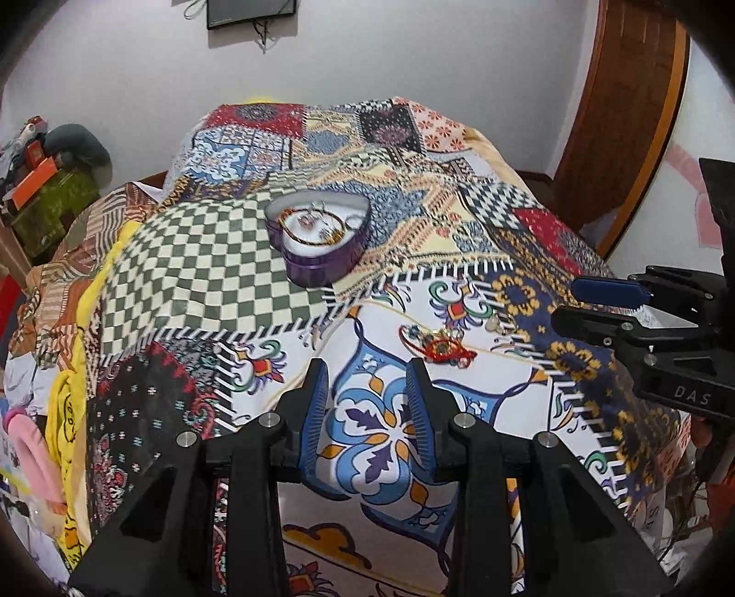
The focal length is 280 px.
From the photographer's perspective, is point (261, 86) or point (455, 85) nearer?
point (261, 86)

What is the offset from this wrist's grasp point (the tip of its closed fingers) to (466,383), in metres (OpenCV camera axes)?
(0.054, 0.013, 0.012)

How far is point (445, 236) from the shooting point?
23.9 centimetres

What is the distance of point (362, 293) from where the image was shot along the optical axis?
0.201 meters

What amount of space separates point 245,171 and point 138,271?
291mm

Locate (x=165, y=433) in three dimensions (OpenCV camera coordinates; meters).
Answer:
(-0.128, 0.087, 0.128)

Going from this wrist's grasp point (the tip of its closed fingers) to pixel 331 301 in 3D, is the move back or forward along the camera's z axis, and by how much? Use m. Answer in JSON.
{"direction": "forward", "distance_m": 0.086}

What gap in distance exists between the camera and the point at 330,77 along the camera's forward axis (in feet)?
3.452

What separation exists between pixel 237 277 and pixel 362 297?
0.388 feet

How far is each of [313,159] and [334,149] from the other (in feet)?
0.262

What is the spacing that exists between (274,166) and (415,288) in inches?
15.85

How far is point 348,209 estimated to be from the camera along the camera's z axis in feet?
0.845

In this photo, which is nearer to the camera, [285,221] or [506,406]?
[506,406]

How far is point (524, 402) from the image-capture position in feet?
0.421

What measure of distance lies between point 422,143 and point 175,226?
57.3 centimetres

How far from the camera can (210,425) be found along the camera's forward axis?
0.136 m

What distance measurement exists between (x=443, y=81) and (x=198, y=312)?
1.617 meters

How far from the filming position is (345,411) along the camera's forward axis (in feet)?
0.432

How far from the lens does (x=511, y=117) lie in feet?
4.581

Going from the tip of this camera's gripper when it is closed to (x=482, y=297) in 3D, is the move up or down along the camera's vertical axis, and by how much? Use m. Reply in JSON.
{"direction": "up", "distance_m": 0.034}

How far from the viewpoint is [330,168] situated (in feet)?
1.186

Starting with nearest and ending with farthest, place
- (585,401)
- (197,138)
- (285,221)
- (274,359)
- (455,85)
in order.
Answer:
1. (585,401)
2. (274,359)
3. (285,221)
4. (197,138)
5. (455,85)

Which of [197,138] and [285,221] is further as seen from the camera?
[197,138]

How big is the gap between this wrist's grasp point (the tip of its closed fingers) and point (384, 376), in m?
0.021

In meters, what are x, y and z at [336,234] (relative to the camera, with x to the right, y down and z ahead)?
(-0.027, -0.053, 0.237)

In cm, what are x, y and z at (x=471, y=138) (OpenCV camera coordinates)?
(26.9, -41.0, 62.0)

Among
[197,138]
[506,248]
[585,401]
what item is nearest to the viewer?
[585,401]
